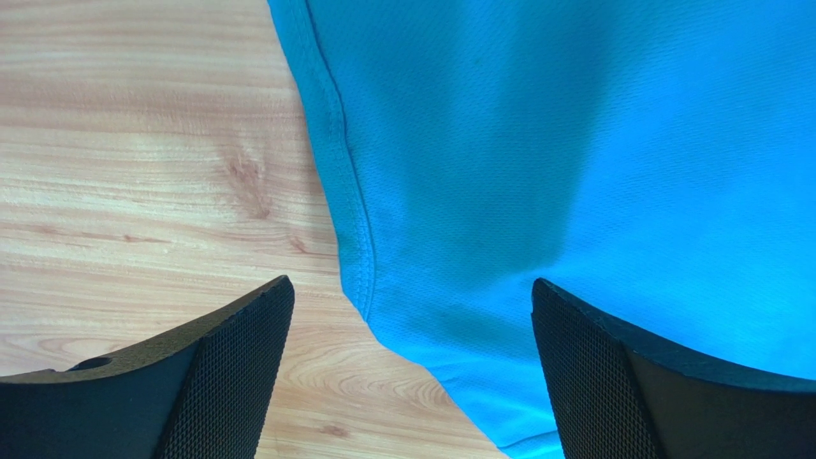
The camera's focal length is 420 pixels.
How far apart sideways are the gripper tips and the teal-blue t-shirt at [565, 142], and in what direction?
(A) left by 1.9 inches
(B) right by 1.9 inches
B
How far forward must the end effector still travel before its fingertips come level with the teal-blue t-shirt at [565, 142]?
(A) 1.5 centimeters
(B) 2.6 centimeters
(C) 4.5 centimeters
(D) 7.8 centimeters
B
